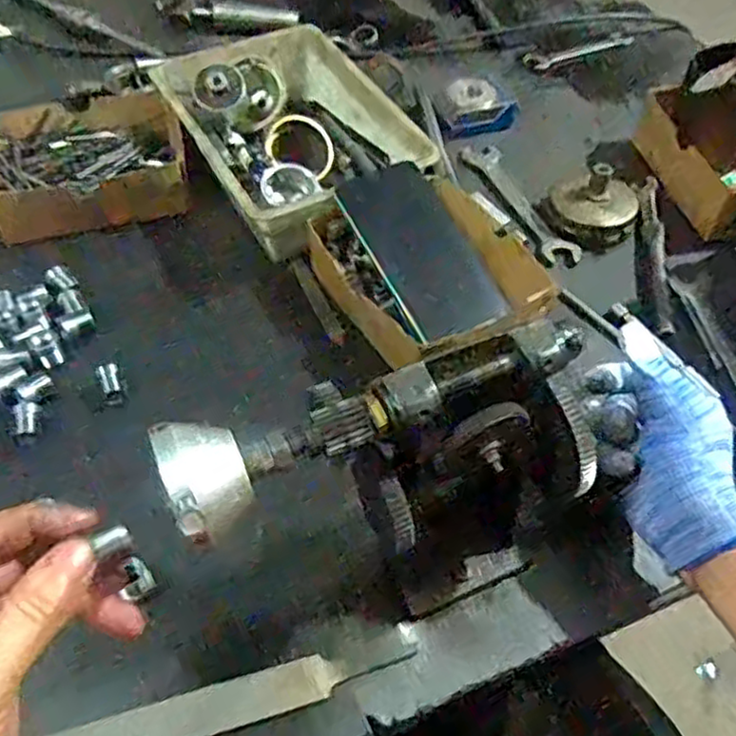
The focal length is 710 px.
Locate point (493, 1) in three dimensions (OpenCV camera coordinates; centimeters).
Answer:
(15.9, -46.3, 89.9)

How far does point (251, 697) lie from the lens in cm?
38.4

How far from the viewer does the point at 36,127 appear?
0.639 metres

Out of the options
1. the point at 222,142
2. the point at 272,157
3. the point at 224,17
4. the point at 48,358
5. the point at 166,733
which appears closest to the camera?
the point at 166,733

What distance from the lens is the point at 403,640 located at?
0.410 metres

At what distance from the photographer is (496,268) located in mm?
563

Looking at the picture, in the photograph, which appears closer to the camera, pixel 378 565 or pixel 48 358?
pixel 378 565

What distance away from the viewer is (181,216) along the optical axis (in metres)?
0.611

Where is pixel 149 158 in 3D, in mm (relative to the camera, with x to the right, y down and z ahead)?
(-201, -193, 655)

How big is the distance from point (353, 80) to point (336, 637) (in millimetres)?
498

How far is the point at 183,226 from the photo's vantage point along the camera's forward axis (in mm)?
607

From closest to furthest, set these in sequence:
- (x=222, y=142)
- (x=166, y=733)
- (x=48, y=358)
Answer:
(x=166, y=733) → (x=48, y=358) → (x=222, y=142)

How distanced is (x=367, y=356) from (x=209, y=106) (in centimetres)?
28.9

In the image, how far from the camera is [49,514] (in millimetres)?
266

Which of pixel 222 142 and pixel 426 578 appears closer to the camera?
pixel 426 578

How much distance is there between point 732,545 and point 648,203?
0.361 metres

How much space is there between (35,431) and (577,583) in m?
0.366

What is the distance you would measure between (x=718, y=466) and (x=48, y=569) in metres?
0.334

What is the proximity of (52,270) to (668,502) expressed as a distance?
482 millimetres

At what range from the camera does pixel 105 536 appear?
26.7 cm

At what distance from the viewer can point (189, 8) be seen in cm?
86.0

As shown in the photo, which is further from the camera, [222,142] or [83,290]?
[222,142]

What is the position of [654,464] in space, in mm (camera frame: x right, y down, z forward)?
(158, 53, 393)
